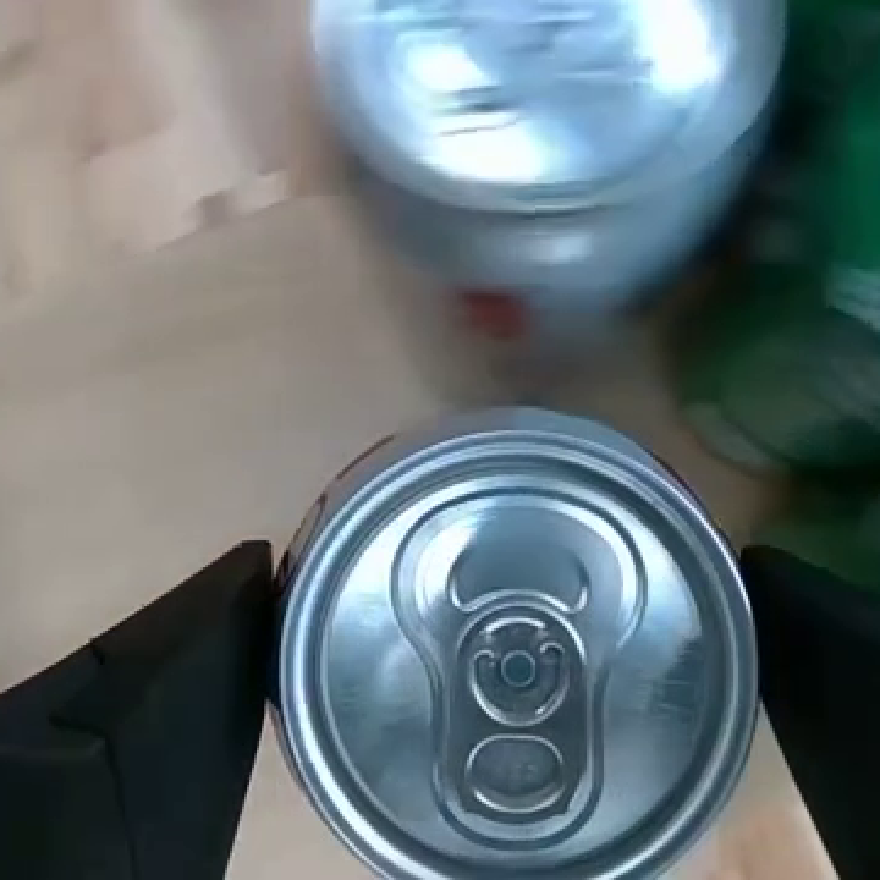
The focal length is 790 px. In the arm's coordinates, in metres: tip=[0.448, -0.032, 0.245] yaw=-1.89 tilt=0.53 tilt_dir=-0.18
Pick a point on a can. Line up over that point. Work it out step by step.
Can: pixel (509, 641)
Going straight down, the gripper lands at: (529, 574)
Error right in the image: about -0.003 m
Error up in the image: about -0.007 m
Image right, in the arm's axes = (cos(yaw), sin(yaw)) = (cos(-1.89), sin(-1.89)) = (-0.314, -0.949)
Image up, in the arm's axes = (-sin(yaw), cos(yaw)) = (0.949, -0.314)
Move = error right * image right + error up * image up = -0.003 * (-0.314, -0.949) + (-0.007) * (0.949, -0.314) = (-0.006, 0.005) m
New position = tip + move = (0.448, -0.032) + (-0.006, 0.005) = (0.442, -0.027) m
Distance to move = sqrt((-0.006)^2 + 0.005^2) = 0.008 m
Lined up before moving (within 0.02 m)? 0.008 < 0.02, so yes
